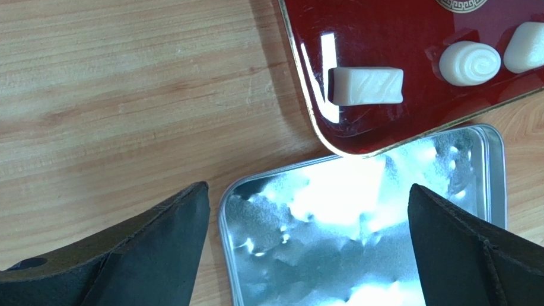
The point at 36,119 — depth, in metres?

About 0.179 m

camera to the point at 217,99 distance pls
Report lengths in metres.

About 0.197 m

how far away is the point at 50,120 from the camera in this shot
Report lengths in metres.

About 0.181 m

the camera and the point at 471,267 less than 0.13 m apart? Answer yes or no.

Yes

Judging by depth only, is the point at 10,67 nearer to the viewer than the point at 222,235? Answer yes or no.

Yes

